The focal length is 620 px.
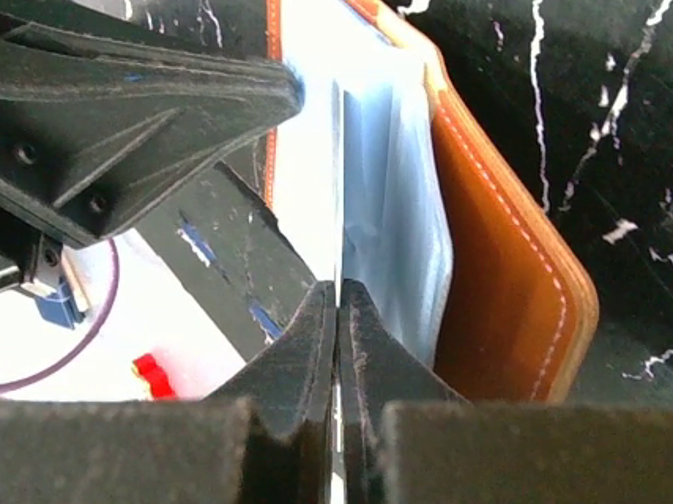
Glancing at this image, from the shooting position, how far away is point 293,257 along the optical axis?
0.896 ft

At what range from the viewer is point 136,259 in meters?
0.474

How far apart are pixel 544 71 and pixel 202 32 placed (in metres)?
0.158

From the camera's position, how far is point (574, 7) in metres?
0.121

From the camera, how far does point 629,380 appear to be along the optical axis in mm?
151

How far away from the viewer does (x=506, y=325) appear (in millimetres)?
131

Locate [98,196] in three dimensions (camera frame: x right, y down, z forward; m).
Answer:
(-0.076, -0.018, 0.197)

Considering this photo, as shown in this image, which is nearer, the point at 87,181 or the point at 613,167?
the point at 613,167

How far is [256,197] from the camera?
0.913 feet

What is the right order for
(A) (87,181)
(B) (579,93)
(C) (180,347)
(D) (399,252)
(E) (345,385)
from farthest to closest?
(C) (180,347) → (A) (87,181) → (D) (399,252) → (B) (579,93) → (E) (345,385)

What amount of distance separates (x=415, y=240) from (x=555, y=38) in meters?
0.054

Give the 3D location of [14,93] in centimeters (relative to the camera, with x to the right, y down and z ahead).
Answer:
(-7.9, -3.9, 15.0)

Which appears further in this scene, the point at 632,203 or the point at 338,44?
the point at 338,44

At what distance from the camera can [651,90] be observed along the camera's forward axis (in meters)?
0.116

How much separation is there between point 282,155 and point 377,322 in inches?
4.61

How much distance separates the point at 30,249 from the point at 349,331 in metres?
0.127

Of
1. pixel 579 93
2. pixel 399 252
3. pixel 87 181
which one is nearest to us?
pixel 579 93

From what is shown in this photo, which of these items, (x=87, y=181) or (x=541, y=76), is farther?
(x=87, y=181)

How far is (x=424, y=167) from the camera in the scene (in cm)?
13.7

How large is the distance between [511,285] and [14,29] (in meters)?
0.142

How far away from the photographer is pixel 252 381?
0.286 feet

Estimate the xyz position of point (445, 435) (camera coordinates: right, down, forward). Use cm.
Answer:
(0.6, 1.0, 3.3)

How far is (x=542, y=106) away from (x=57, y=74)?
0.397 ft
